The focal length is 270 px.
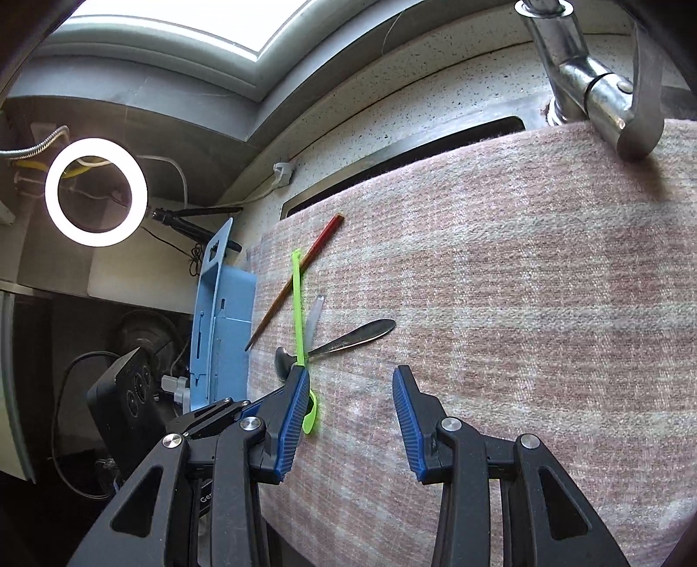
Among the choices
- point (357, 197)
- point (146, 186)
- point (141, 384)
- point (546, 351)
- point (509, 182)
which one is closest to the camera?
point (546, 351)

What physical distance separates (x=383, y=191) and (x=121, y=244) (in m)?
0.64

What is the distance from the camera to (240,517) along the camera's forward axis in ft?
0.14

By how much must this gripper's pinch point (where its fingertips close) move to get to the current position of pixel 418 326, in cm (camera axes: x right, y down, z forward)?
(4.0, -2.3, 3.0)

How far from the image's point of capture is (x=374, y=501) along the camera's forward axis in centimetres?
15.9

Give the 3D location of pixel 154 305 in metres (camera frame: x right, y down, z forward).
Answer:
(-0.472, 0.006, 0.527)

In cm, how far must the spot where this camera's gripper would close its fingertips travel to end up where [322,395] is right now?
10.1

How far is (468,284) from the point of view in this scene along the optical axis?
13.8cm

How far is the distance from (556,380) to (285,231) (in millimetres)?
295

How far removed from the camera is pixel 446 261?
0.15 m

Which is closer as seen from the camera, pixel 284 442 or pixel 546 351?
pixel 284 442

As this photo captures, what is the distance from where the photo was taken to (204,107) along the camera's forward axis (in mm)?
319

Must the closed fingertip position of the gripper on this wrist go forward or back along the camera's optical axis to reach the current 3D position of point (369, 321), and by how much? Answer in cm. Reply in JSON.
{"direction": "forward", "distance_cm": 6.2}

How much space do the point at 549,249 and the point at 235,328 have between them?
13.58 inches

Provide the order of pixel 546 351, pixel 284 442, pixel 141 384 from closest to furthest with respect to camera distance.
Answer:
1. pixel 284 442
2. pixel 546 351
3. pixel 141 384

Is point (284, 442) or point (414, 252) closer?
point (284, 442)

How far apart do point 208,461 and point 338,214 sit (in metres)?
0.21

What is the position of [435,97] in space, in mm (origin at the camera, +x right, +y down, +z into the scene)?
(89, -215, 210)

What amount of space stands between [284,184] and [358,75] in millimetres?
215

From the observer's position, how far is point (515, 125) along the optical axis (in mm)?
147

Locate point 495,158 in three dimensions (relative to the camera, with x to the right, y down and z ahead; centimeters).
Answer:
(8.7, -8.7, 12.8)

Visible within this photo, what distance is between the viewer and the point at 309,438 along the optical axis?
0.22 m

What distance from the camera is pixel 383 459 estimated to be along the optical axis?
0.530ft

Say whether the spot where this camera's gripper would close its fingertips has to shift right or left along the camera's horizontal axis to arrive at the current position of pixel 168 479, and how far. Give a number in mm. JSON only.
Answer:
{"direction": "left", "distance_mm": 50}

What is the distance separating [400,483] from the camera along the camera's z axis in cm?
14.6

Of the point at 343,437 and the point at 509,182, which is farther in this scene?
the point at 343,437

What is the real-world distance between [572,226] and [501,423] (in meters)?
0.10
